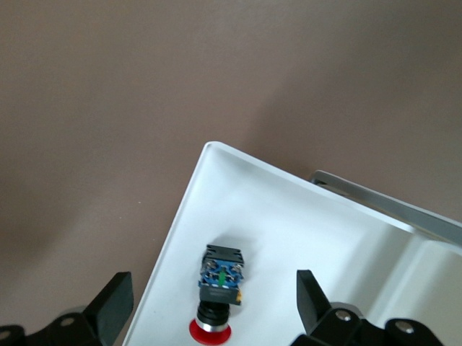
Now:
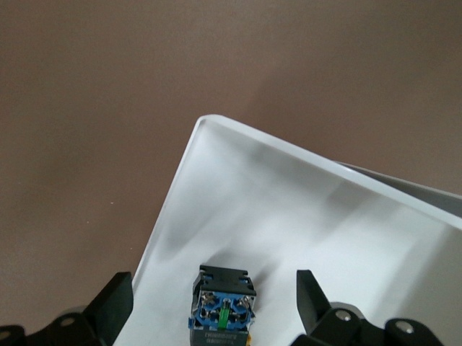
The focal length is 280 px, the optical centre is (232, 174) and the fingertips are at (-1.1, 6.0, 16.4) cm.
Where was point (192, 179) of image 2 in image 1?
[201, 186]
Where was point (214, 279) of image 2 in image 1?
[215, 253]
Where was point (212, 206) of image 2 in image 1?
[217, 205]
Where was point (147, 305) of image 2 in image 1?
[169, 273]
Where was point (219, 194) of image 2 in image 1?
[222, 197]
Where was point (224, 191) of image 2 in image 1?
[226, 195]
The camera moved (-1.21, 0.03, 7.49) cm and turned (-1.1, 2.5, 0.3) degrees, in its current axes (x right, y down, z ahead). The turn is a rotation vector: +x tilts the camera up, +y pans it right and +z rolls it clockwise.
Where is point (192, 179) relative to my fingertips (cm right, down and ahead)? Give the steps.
Match in image 1: (201, 186)
Lens distortion: small
With the camera's turn undone = (201, 186) rotated by (1.1, -2.5, -0.3) degrees = (189, 181)
Disparity in x = 189 − 192 = -3 px, too small to triangulate
Depth by eye ≈ 16.7 cm
Right of the camera = (x − centre x) × depth / focal length = (192 − 232) × 16.7 / 280 = -2.4 cm
Down from the camera = (y − centre y) × depth / focal length = (179 − 174) × 16.7 / 280 = 0.3 cm
From the fingertips = (right, down, depth) − fingertips = (-2.4, 0.3, 16.7) − (-1.1, 6.0, 16.4) = (-1.3, -5.7, 0.3) cm
Would closing now pinch that exact spot? no
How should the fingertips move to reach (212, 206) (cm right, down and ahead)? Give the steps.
Match in image 1: (217, 205)
Lens distortion: small
With the camera's turn undone = (217, 205) rotated by (1.1, -2.5, -0.3) degrees = (205, 200)
Disparity in x = 205 − 212 = -7 px, too small to triangulate
Depth by eye ≈ 17.2 cm
Right of the camera = (x − centre x) × depth / focal length = (212 − 232) × 17.2 / 280 = -1.2 cm
Down from the camera = (y − centre y) × depth / focal length = (206 − 174) × 17.2 / 280 = 2.0 cm
From the fingertips = (right, down, depth) − fingertips = (-1.2, 2.0, 17.2) − (-1.1, 6.0, 16.4) = (-0.1, -4.0, 0.8) cm
Would closing now pinch that exact spot? no
